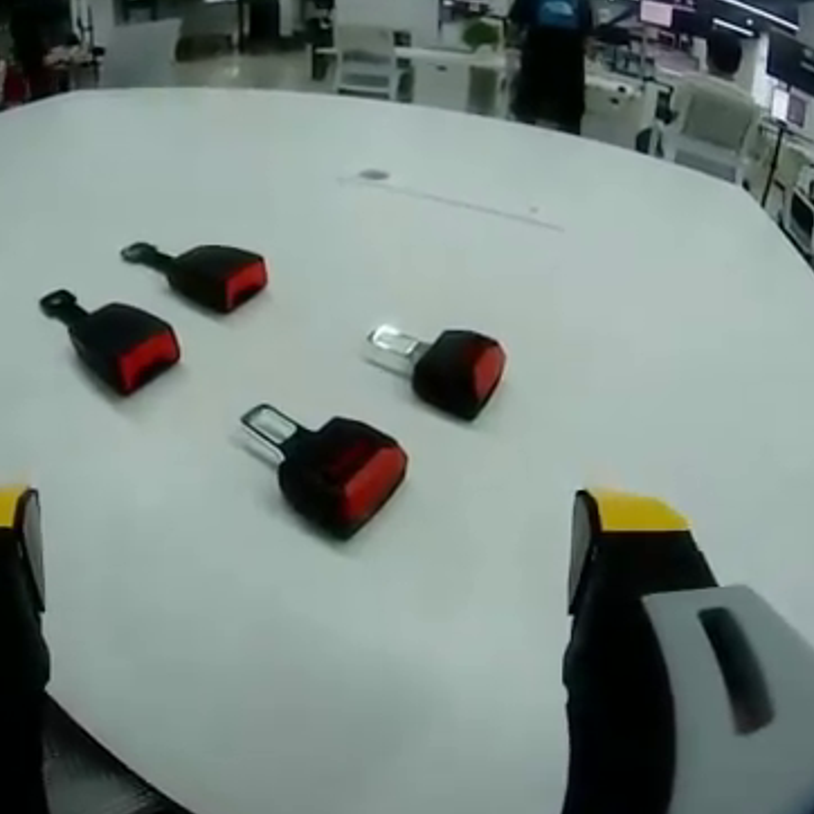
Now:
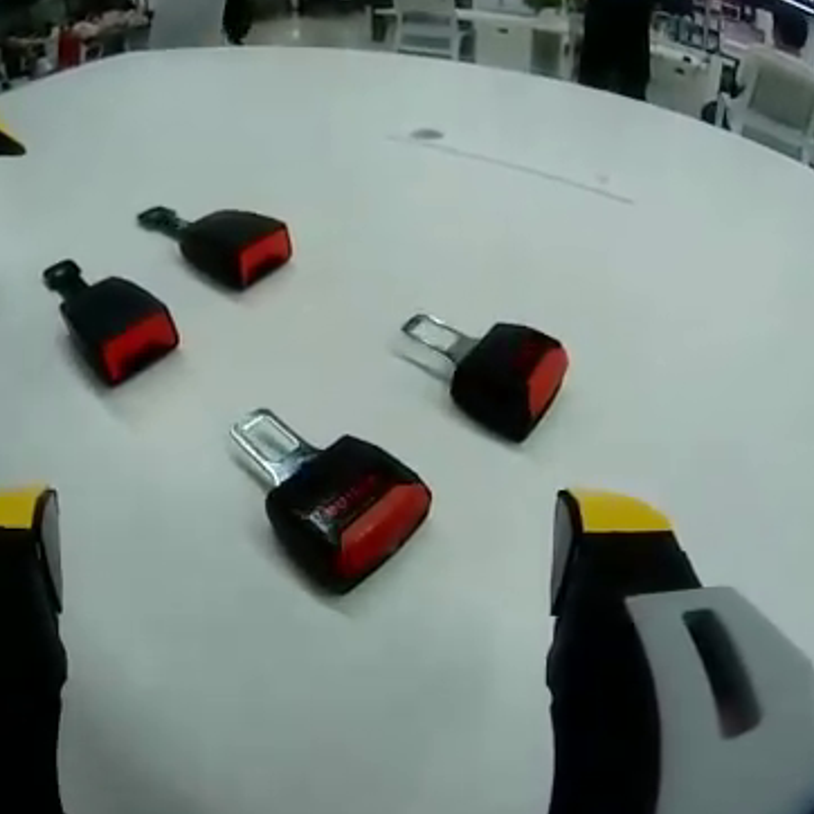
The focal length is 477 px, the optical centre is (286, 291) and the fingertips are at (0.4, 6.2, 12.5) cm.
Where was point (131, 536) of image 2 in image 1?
[159, 513]
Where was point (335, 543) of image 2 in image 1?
[340, 493]
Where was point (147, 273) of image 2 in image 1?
[141, 299]
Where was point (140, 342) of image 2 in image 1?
[149, 357]
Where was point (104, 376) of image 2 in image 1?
[117, 387]
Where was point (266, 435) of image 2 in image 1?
[269, 424]
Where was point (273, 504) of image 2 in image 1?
[283, 473]
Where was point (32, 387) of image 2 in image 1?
[44, 400]
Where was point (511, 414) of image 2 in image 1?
[462, 400]
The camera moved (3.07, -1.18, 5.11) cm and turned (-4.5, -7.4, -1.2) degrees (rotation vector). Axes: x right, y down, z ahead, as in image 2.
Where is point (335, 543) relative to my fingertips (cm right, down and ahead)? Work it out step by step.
Match in image 1: (340, 493)
Lens distortion: too large to triangulate
Depth by eye: about 14.4 cm
Right of the camera: about 1.7 cm
Down from the camera: about 8.5 cm
From the fingertips = (right, down, depth) - fingertips = (1.7, 8.5, 14.4) - (0.4, 6.2, 12.5) = (1.3, 2.3, 1.9) cm
Between the fingers? no
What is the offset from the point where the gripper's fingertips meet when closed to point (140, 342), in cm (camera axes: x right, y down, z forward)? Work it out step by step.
Match in image 1: (149, 357)
Lens distortion: small
With the camera's turn undone = (149, 357) rotated by (4.5, 7.4, 1.2) degrees = (214, 316)
Parallax in x = 214 - 140 = 74 px
Pixels from centre = 214 - 286 = -72 px
Depth = (focal length * move right - pixels from centre * move ahead) / parallax = (477 * 3.07 - (-72) * 5.11) / 74 = (1464.39 - (-367.92)) / 74 = 1832.31 / 74 = 24.8 cm
Right of the camera: about -7.8 cm
Down from the camera: about 2.8 cm
From the fingertips = (right, down, depth) - fingertips = (-7.8, 2.8, 24.8) - (0.4, 6.2, 12.5) = (-8.2, -3.4, 12.3) cm
Between the fingers? no
